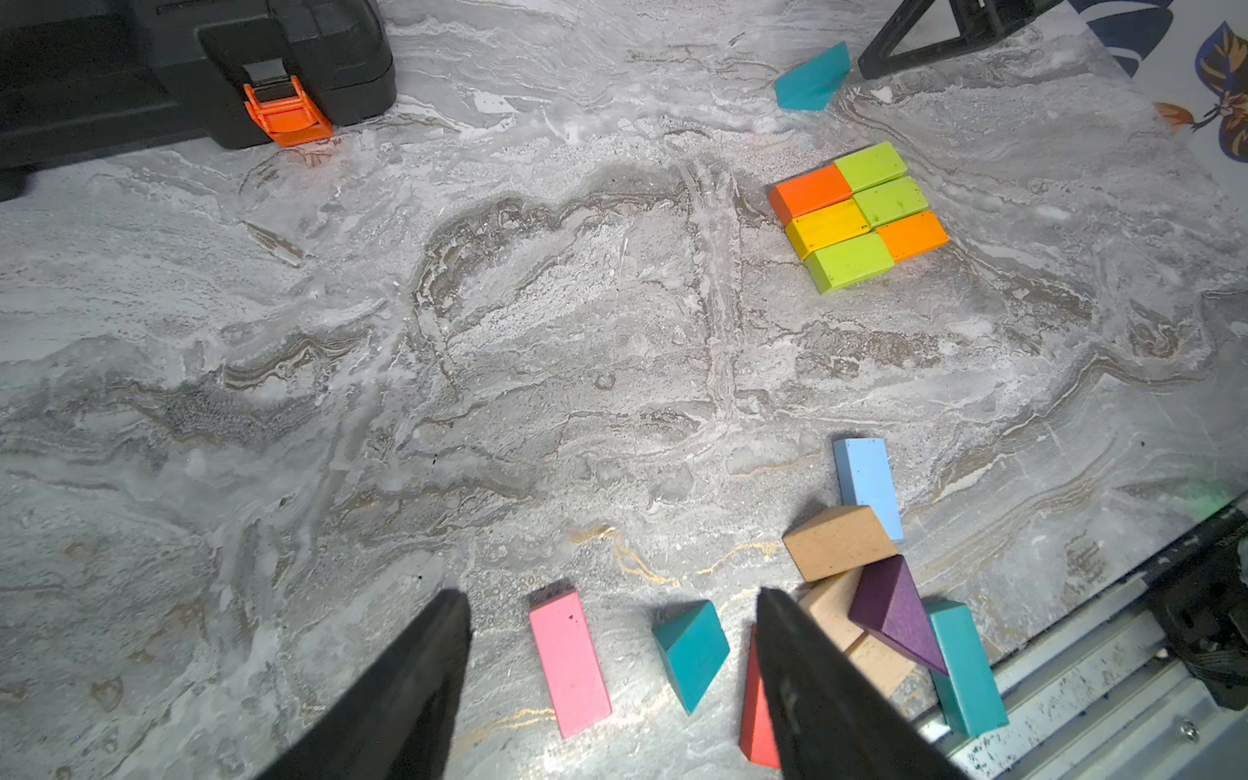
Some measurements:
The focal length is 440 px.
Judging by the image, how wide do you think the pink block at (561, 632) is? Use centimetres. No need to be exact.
3 centimetres.
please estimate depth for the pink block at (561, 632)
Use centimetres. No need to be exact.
24 centimetres.
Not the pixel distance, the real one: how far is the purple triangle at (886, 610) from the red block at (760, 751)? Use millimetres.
99 millimetres.
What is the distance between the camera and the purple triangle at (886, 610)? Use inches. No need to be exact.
9 inches.
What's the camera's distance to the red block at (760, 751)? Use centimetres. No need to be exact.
24 centimetres.
